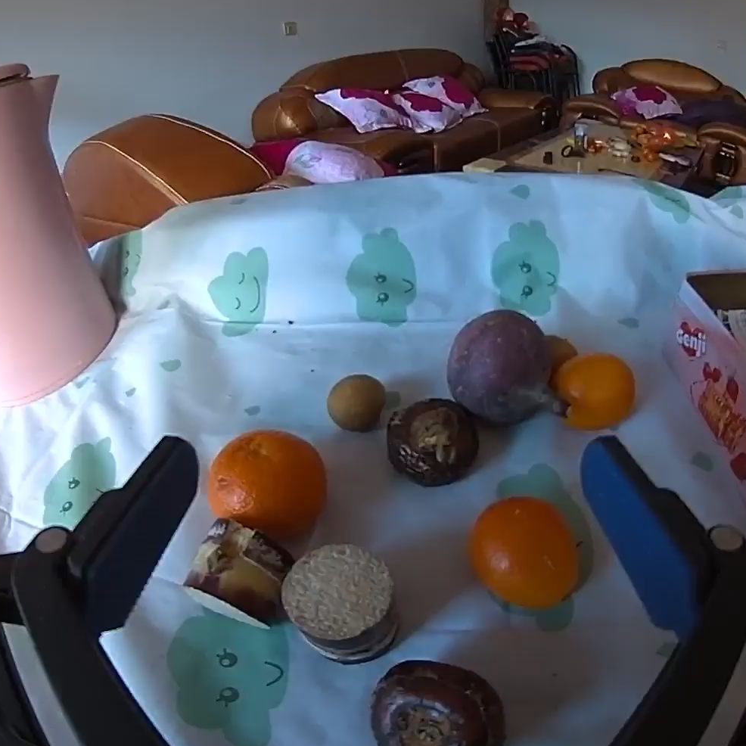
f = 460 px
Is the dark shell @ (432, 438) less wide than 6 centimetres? yes
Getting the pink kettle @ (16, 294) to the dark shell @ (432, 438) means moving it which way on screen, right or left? right
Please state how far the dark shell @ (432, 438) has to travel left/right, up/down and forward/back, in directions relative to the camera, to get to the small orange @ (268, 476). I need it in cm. left by 6.0 centimetres, down by 0.9 centimetres, back by 2.1 centimetres
